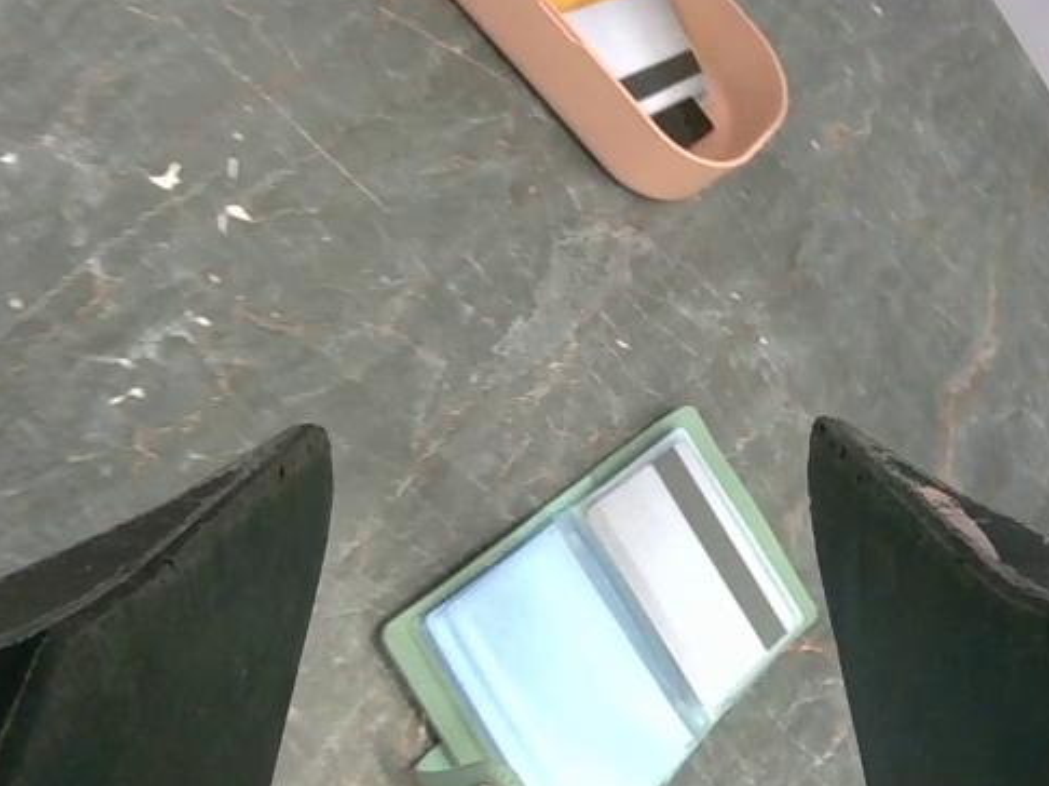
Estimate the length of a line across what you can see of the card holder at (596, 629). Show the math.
Real size ≈ 10.0 cm
Edge pixels: (510, 534), (681, 765)
Size in pixels = √((681 - 510)² + (765 - 534)²) = 287 px
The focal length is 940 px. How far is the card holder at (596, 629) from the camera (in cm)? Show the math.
Depth = focal length × real size / size in pixels = 940 × 10.0 / 287 = 32.8 cm
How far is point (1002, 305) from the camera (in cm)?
54.6
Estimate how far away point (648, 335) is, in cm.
39.8
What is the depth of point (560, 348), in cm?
37.3
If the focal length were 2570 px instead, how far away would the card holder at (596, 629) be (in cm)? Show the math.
Depth = focal length × real size / size in pixels = 2570 × 10.0 / 287 = 89.5 cm
